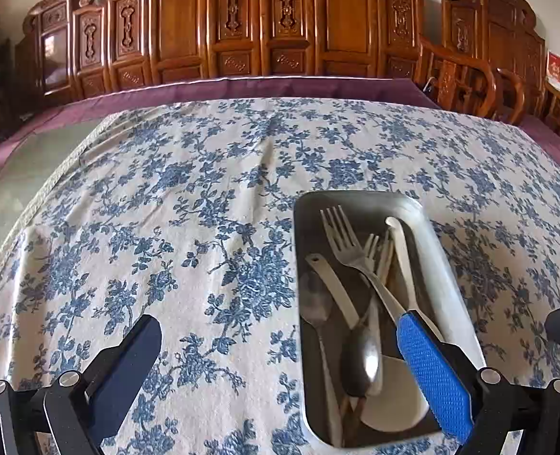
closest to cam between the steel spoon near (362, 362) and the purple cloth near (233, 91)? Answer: Of the steel spoon near (362, 362) and the purple cloth near (233, 91), the lower depth value goes to the steel spoon.
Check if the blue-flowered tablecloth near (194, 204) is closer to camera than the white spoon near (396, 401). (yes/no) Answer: No.
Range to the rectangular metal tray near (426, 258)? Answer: The picture puts the rectangular metal tray near (426, 258) at a depth of 23.7 centimetres.
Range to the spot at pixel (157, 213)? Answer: The spot at pixel (157, 213) lies at roughly 32.7 centimetres from the camera.
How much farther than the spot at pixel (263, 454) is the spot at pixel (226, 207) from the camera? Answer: From the viewpoint, the spot at pixel (226, 207) is farther than the spot at pixel (263, 454) by approximately 17.7 centimetres.
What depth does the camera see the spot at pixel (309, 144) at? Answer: The camera is separated from the spot at pixel (309, 144) by 43.4 centimetres.
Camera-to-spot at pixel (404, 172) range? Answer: The picture puts the spot at pixel (404, 172) at a depth of 38.6 centimetres.
